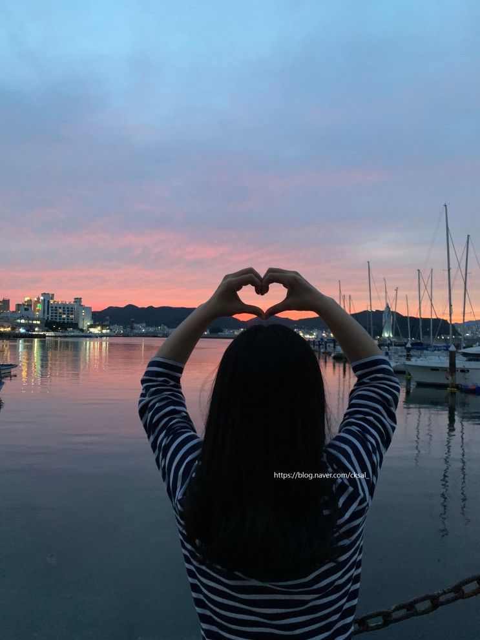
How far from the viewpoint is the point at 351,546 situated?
1.18m

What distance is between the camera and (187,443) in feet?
4.17

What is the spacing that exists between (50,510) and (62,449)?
4585mm

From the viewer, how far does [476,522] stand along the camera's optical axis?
7.82m

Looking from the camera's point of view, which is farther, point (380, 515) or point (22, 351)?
point (22, 351)

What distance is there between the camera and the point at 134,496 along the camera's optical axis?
28.7 ft

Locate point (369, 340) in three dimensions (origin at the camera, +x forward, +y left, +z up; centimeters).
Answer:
(143, -39, -6)

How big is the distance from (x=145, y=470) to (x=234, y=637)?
996cm

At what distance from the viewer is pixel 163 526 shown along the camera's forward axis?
7414 mm

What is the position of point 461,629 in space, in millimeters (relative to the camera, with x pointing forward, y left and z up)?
(4867, -2252, -3152)

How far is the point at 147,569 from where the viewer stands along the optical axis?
600cm

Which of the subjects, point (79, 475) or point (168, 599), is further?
point (79, 475)

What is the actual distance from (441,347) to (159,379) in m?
46.4

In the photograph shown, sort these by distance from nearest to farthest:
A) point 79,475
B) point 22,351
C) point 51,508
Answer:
1. point 51,508
2. point 79,475
3. point 22,351

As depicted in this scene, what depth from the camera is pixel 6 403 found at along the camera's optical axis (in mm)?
19766

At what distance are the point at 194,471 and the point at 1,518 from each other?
7665 millimetres

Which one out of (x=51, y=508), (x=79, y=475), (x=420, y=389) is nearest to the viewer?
(x=51, y=508)

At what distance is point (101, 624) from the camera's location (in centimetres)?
485

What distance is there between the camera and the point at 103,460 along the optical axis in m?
11.3

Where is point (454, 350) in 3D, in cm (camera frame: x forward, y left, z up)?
(2631, -1178, -167)

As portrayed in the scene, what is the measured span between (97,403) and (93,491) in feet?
39.4

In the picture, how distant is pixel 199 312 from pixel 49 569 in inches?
227

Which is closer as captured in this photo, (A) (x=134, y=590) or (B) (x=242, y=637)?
(B) (x=242, y=637)
